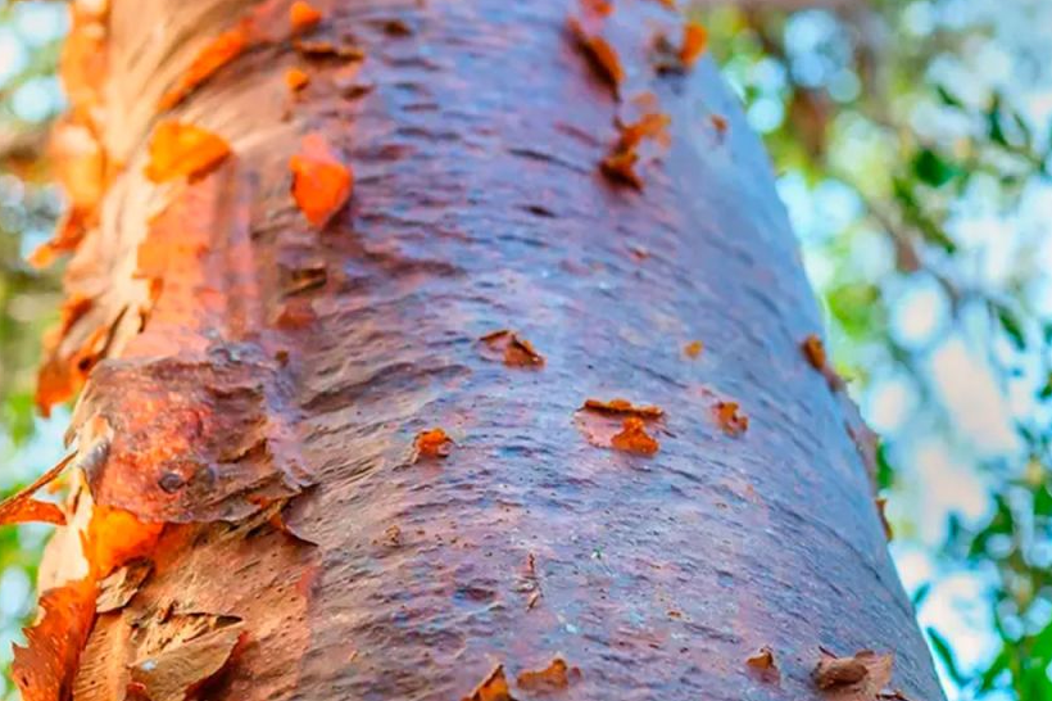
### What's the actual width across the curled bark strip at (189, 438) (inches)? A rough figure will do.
3in

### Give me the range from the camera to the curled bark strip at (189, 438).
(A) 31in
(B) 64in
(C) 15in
(A)

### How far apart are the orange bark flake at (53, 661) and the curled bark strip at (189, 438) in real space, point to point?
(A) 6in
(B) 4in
(B)

